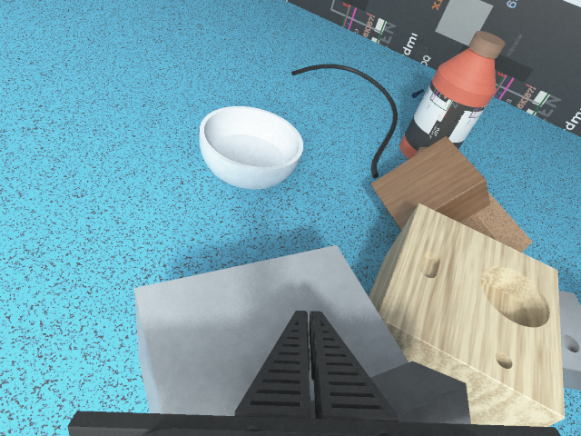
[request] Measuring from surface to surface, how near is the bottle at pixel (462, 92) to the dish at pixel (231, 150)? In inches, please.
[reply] 5.6
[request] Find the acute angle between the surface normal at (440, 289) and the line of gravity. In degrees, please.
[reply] 0
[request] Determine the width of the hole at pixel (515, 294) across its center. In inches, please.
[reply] 1.8
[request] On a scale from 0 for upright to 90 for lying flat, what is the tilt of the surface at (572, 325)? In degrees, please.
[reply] 90
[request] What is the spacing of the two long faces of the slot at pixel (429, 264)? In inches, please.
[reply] 0.5
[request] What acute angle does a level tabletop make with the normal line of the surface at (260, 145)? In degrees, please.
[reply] 90
